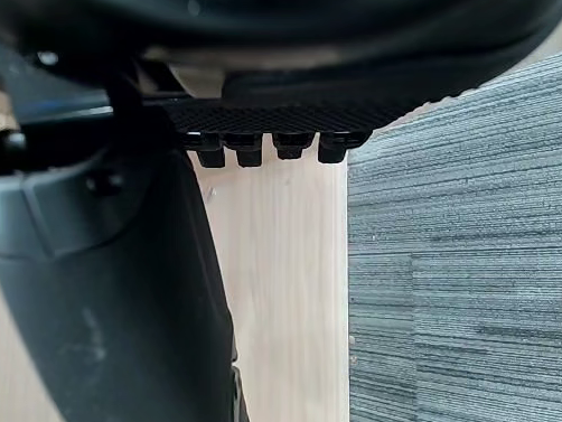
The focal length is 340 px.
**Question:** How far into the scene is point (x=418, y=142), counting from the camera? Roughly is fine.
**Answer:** about 64 cm

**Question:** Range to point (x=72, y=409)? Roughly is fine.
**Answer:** about 6 cm

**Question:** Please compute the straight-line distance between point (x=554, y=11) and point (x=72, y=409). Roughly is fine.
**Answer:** about 10 cm

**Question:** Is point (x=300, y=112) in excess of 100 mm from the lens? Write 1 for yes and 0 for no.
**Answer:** 0

